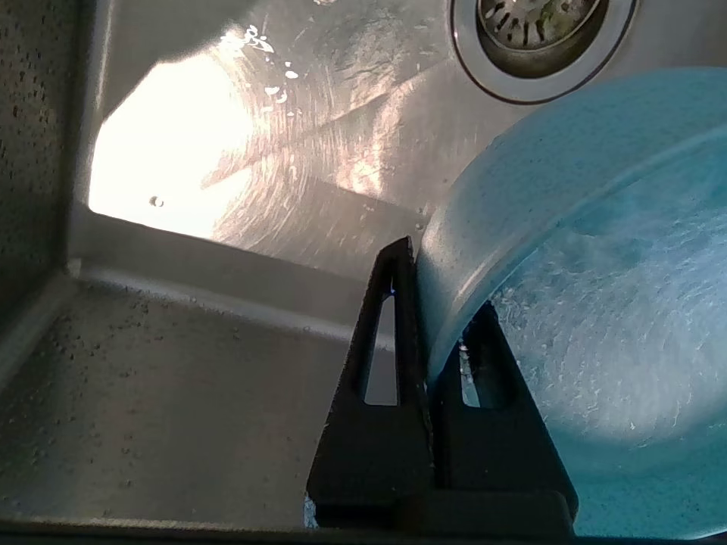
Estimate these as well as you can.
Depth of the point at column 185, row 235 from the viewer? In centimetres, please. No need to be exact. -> Approx. 33 cm.
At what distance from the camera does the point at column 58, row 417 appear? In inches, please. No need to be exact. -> Approx. 10 in.
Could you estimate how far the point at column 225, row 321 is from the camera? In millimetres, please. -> Approx. 344 mm.
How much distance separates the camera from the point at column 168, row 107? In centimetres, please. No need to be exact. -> Approx. 29 cm.
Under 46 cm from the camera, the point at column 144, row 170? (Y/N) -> Y.
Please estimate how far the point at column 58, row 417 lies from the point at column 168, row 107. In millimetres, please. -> Approx. 180 mm.
